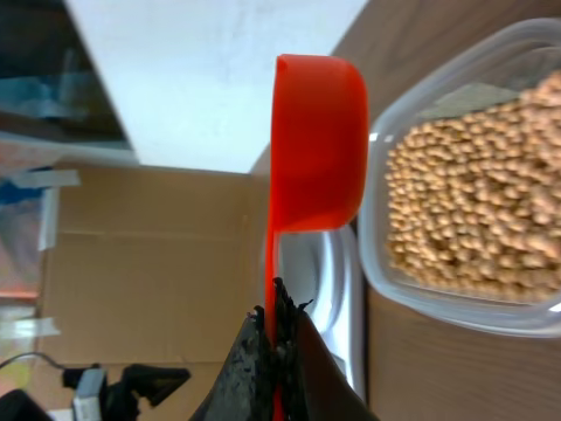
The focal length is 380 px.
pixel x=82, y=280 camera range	1.113 m.
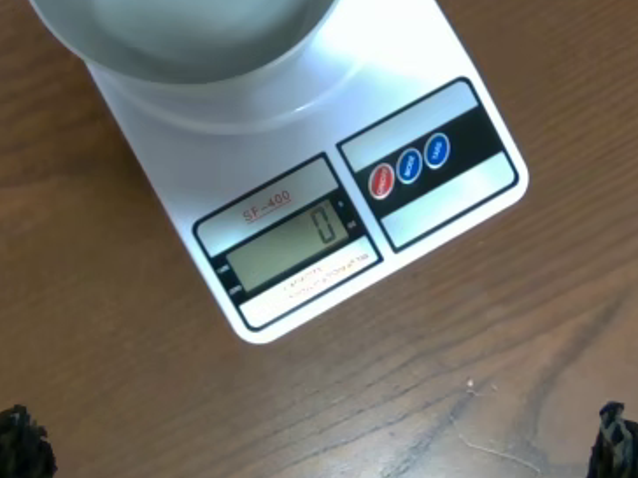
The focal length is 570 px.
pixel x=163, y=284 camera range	0.266 m.
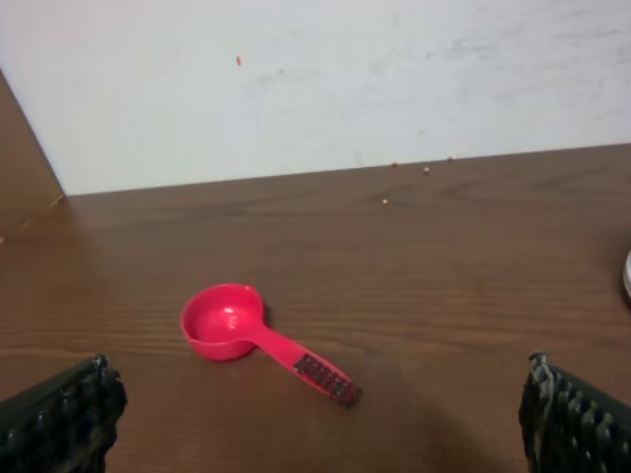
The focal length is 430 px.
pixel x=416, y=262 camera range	0.401 m.
